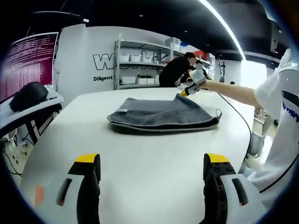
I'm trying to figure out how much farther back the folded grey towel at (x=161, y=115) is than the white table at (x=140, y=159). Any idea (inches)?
by 6.4 in
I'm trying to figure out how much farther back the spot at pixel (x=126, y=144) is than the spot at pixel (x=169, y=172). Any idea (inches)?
by 2.7 in
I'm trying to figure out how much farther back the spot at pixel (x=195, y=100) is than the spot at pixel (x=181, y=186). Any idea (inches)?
by 21.2 in
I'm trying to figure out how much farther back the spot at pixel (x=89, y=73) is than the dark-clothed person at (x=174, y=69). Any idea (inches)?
by 13.7 in
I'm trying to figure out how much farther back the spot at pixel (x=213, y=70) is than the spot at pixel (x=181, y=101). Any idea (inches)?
by 148.0 in
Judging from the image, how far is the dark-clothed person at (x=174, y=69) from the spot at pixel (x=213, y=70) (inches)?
Best guess: 162.8 in.
